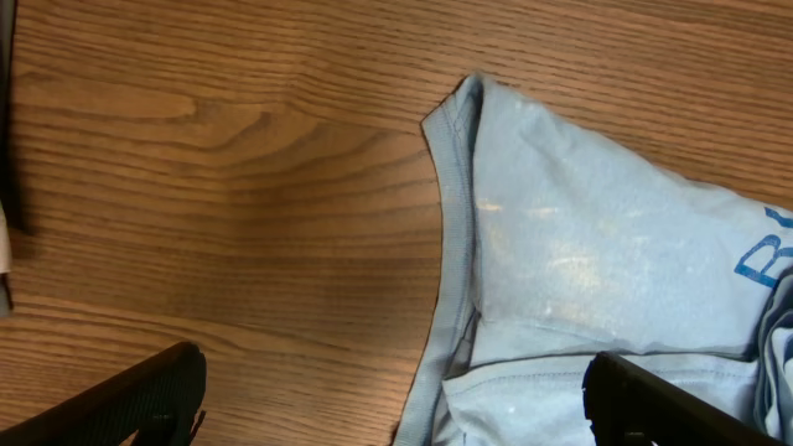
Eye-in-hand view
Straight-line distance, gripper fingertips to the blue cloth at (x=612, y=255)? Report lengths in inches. 6.7
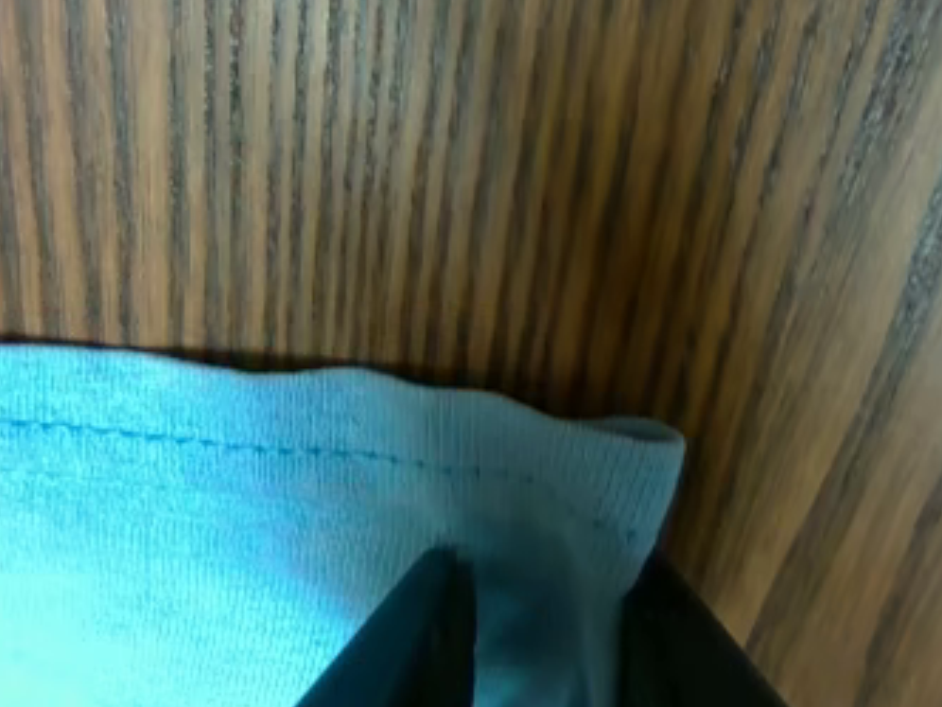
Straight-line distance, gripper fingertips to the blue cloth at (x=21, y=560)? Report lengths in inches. 2.3
